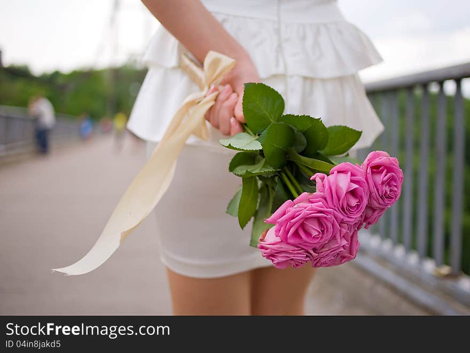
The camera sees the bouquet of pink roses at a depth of 111.1 cm.
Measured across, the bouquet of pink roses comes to 25.6 cm.
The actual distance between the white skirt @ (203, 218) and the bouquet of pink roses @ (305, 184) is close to 26.2 cm.
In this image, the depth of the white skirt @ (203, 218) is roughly 128.2 cm.
